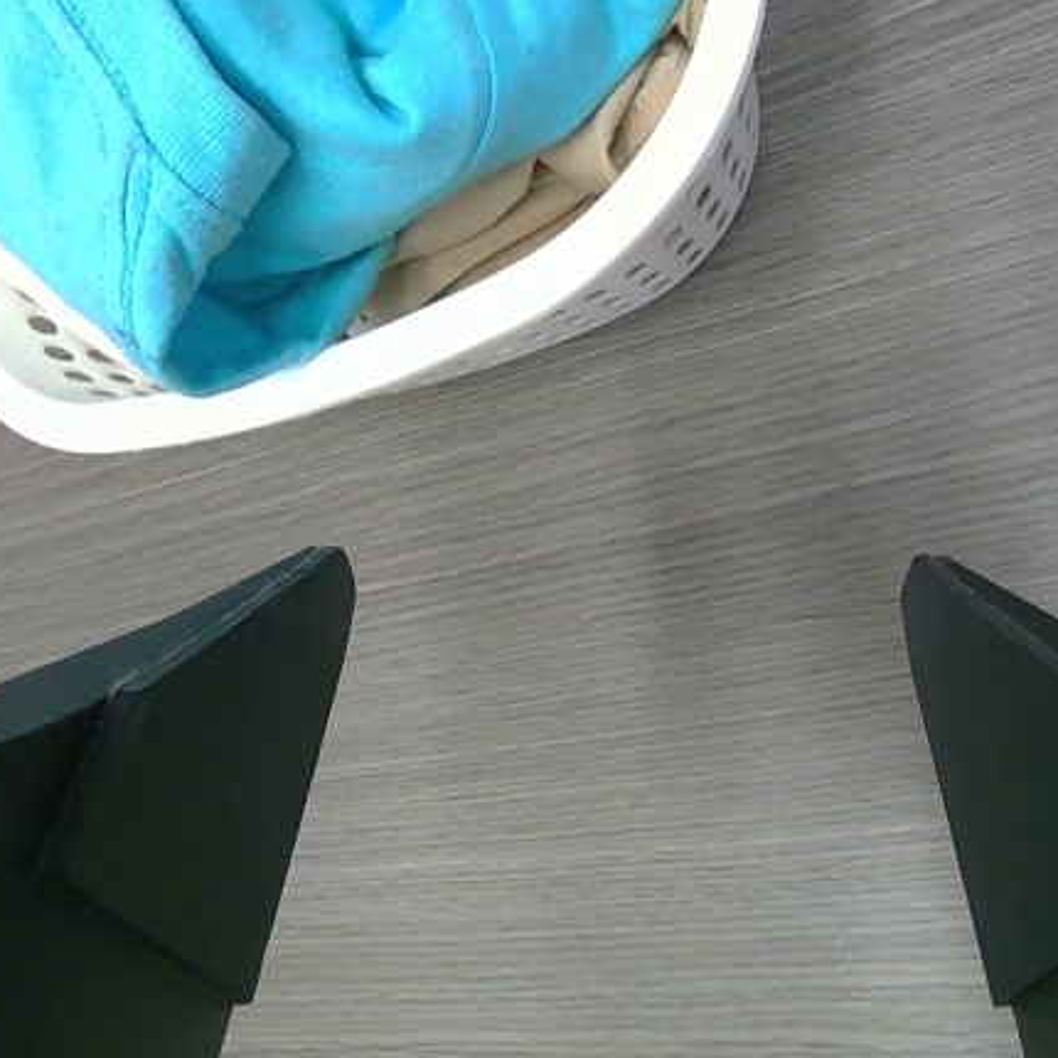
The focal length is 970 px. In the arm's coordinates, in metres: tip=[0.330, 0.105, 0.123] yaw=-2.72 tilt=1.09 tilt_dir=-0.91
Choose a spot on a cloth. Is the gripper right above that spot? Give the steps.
Cloth: pixel (173, 84)
Spot straight below the gripper: (802, 602)
Gap right in the image: about -0.062 m
Gap up in the image: about 0.078 m
Image right, in the arm's axes = (cos(yaw), sin(yaw)) = (cos(-2.72), sin(-2.72)) = (-0.912, -0.409)
Image up, in the arm's axes = (-sin(yaw), cos(yaw)) = (0.409, -0.912)
Move = gap right * image right + gap up * image up = -0.062 * (-0.912, -0.409) + 0.078 * (0.409, -0.912) = (0.088, -0.046) m
Target = tip + move = (0.330, 0.105) + (0.088, -0.046) = (0.418, 0.059) m
Length of the move = sqrt(0.088^2 + (-0.046)^2) = 0.099 m
Lined up (within 0.02 m)? 0.099 >= 0.02, so no
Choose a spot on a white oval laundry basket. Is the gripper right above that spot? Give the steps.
White oval laundry basket: pixel (62, 392)
Spot straight below the gripper: (802, 602)
Gap right in the image: about -0.173 m
Gap up in the image: about 0.052 m
Image right, in the arm's axes = (cos(yaw), sin(yaw)) = (cos(-2.72), sin(-2.72)) = (-0.912, -0.409)
Image up, in the arm's axes = (-sin(yaw), cos(yaw)) = (0.409, -0.912)
Move = gap right * image right + gap up * image up = -0.173 * (-0.912, -0.409) + 0.052 * (0.409, -0.912) = (0.179, 0.023) m
Target = tip + move = (0.330, 0.105) + (0.179, 0.023) = (0.509, 0.128) m
Length of the move = sqrt(0.179^2 + 0.023^2) = 0.180 m
Lined up (within 0.02 m)? 0.180 >= 0.02, so no
